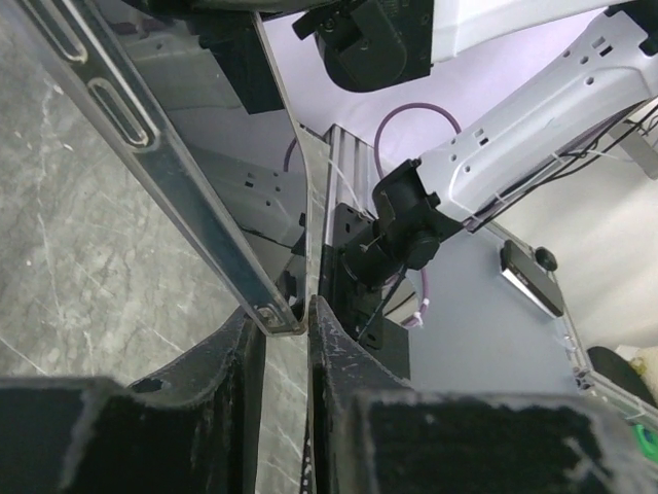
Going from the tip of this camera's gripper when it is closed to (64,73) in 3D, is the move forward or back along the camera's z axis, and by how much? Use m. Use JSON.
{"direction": "back", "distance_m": 0.092}

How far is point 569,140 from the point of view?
36.8cm

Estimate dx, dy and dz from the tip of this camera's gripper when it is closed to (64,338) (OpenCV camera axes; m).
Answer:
(-0.172, 0.045, 0.150)

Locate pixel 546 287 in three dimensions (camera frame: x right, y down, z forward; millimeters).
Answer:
(394, 74, 824)

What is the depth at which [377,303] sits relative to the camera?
20.21 inches

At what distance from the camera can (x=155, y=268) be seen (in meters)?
0.38

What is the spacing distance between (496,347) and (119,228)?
1.705 ft

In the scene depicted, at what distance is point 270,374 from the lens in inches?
15.24

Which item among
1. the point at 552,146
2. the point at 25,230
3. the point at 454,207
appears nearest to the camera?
the point at 25,230

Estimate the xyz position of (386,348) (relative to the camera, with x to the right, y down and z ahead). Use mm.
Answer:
(62, 111, 492)

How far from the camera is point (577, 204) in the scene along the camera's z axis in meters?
1.05

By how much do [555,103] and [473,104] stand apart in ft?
1.15

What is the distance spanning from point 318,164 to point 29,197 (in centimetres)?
37.7

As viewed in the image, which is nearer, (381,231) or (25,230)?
(25,230)

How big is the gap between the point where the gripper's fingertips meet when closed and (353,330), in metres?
0.33

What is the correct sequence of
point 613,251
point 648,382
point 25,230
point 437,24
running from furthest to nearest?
1. point 648,382
2. point 613,251
3. point 25,230
4. point 437,24

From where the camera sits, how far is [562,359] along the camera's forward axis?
750 millimetres

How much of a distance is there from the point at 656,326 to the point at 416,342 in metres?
1.25

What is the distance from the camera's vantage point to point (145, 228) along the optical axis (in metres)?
0.39

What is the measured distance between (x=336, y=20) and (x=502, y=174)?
225mm

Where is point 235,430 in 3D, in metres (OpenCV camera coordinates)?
(-0.017, 0.032, 0.077)

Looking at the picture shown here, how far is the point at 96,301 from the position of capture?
32.8 cm

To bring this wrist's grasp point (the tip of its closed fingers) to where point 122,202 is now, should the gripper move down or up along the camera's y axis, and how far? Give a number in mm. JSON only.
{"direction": "up", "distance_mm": 59}

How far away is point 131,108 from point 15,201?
1.134ft

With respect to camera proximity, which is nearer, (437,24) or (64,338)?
(437,24)

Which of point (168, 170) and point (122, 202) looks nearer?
point (168, 170)

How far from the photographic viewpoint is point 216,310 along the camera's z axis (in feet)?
1.28
